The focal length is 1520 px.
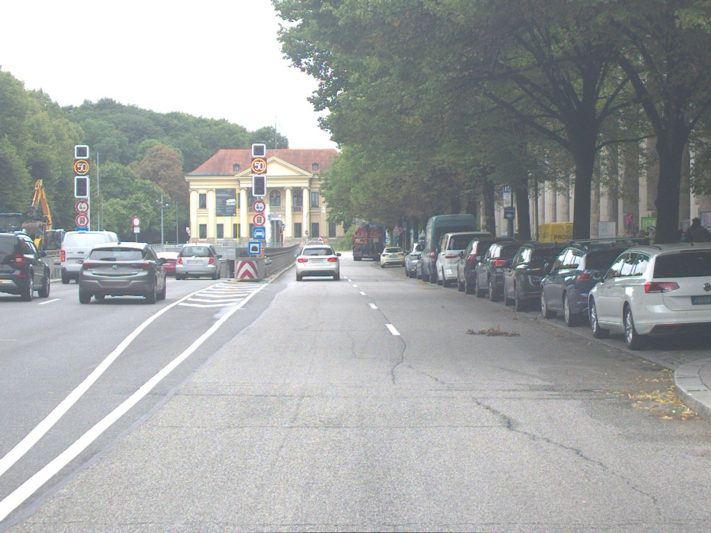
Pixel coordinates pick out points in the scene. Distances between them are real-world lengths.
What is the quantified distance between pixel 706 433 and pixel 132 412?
481 cm

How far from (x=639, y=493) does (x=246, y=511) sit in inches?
94.1

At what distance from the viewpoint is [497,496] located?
29.6 ft

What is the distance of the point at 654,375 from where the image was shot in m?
17.3

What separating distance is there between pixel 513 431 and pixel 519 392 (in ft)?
10.1

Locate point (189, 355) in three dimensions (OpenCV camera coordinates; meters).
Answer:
(-2.10, 1.12, 19.38)

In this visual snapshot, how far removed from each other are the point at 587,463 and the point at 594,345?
12.0 meters

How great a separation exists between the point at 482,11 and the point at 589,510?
1053 centimetres

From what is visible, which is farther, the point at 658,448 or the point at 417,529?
the point at 658,448

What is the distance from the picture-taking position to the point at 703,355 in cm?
1939

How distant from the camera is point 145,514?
27.5 ft

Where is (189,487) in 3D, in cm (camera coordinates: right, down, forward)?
(-102, 134, 934)

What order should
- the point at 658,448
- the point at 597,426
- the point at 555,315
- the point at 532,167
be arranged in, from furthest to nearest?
the point at 532,167 > the point at 555,315 > the point at 597,426 > the point at 658,448

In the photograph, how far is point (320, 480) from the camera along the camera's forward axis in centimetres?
957

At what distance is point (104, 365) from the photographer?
58.2 feet

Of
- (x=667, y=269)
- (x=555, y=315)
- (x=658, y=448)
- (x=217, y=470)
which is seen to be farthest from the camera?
(x=555, y=315)

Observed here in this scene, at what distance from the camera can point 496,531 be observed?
799cm

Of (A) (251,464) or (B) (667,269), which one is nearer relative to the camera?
(A) (251,464)

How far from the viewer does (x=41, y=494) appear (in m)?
8.91

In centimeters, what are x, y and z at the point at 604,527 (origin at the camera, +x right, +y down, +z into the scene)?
(132, 137, 808)

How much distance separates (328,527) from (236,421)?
465 centimetres

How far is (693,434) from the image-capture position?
38.7ft
